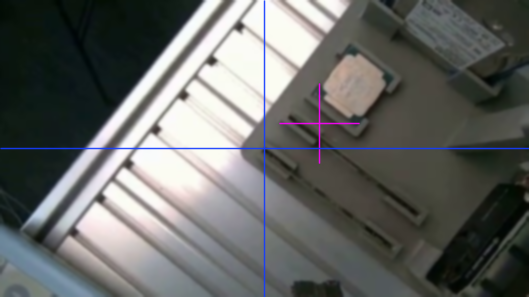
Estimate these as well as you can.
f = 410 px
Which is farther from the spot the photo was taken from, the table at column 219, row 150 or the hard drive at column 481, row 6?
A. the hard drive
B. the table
B

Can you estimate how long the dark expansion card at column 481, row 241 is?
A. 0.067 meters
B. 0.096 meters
B

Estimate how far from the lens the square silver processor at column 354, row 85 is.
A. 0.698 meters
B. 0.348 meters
B

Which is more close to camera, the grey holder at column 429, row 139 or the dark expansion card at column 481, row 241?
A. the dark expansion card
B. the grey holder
A

